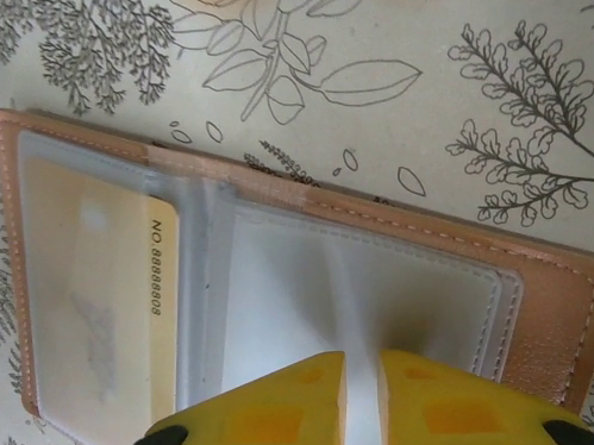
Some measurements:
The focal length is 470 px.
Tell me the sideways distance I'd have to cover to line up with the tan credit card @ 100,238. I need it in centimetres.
Left 6.6 centimetres.
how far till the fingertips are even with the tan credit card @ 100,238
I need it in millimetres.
About 32 millimetres.
